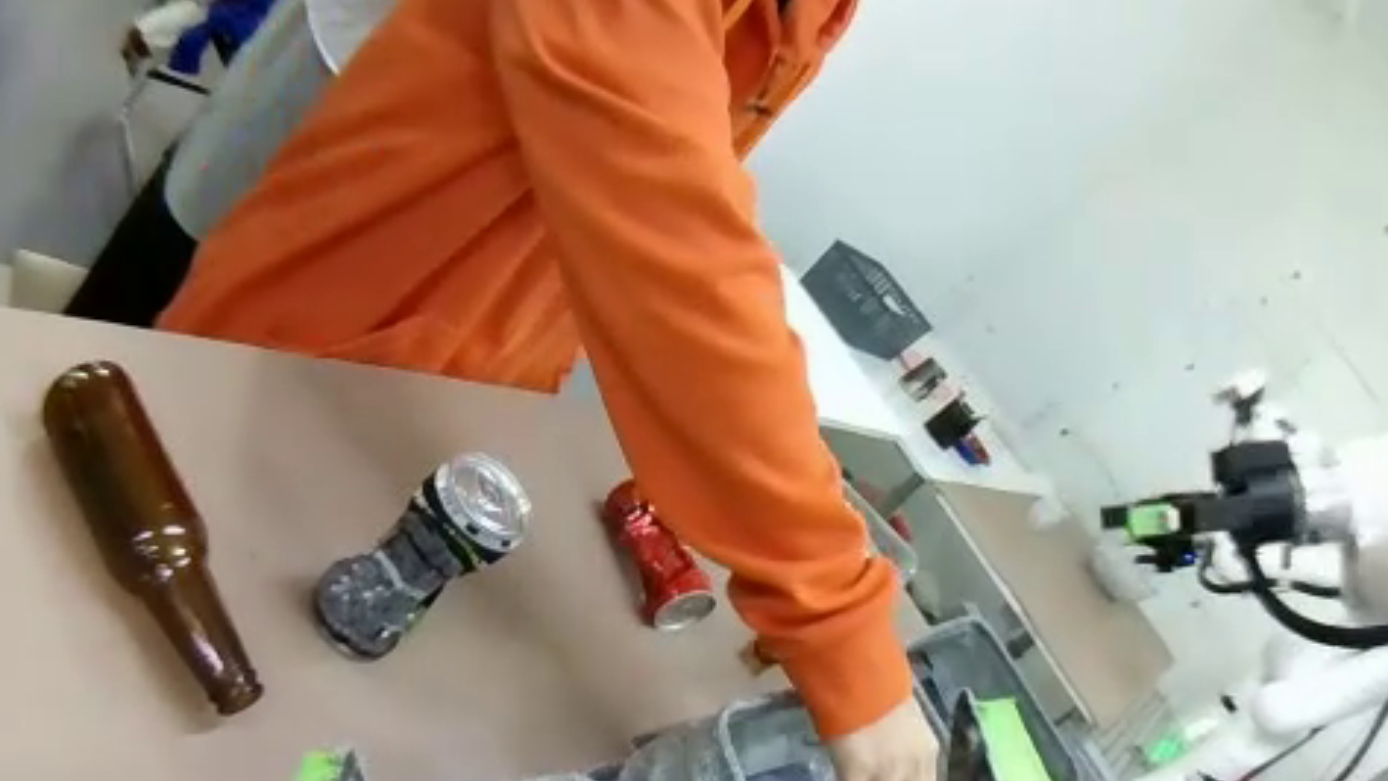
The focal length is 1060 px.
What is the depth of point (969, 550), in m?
1.961
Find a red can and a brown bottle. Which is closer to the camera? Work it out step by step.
Red can: at (679, 597), depth ≈ 81.4 cm
Brown bottle: at (124, 482), depth ≈ 48.0 cm
Compare the depths: 48.0 < 81.4
Closer to the camera: brown bottle
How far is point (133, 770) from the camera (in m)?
0.429
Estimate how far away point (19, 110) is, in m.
1.988
